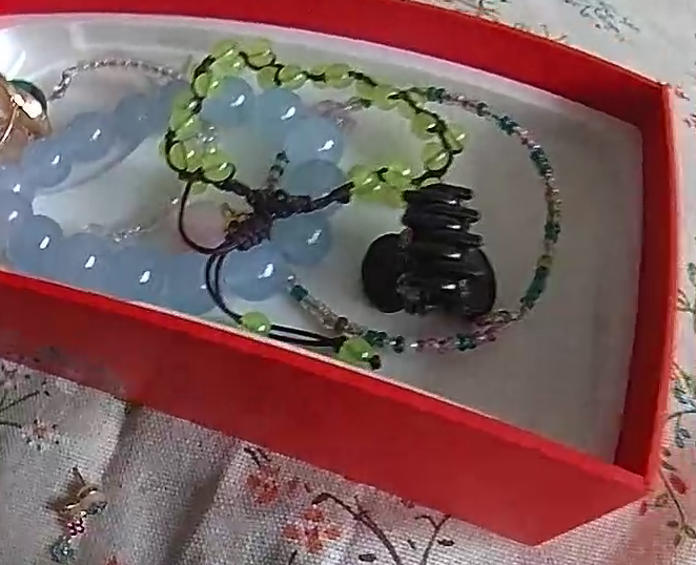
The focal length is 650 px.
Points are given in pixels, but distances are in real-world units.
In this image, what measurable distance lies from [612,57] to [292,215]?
17.7 centimetres

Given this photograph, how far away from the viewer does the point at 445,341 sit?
11.6 cm

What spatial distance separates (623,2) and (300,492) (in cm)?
29.4

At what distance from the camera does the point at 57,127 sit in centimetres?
14.7

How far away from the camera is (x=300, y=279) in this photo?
4.83 inches

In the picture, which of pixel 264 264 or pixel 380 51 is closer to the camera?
pixel 264 264

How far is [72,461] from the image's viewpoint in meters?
0.140

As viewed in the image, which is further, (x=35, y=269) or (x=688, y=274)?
(x=688, y=274)

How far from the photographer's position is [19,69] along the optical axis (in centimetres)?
16.0

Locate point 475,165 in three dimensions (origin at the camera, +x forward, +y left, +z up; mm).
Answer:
(135, -28, 26)

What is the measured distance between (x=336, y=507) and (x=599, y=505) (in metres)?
0.060

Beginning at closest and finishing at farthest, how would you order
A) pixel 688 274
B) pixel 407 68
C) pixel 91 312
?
pixel 91 312 → pixel 407 68 → pixel 688 274

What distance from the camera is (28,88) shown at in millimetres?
140

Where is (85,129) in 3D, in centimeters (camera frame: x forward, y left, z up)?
(14.2, 5.8, 3.9)

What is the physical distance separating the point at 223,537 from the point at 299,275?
0.195 ft

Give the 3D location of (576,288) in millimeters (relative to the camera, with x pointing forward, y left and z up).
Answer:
(120, -44, 1)

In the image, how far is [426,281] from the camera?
11.0 cm

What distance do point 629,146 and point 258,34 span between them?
0.292 ft

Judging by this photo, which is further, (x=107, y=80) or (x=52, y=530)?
(x=107, y=80)

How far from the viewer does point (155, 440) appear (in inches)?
5.68

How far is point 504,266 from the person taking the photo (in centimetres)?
12.4

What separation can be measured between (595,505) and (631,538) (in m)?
0.052

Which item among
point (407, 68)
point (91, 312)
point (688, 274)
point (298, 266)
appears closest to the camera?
point (91, 312)
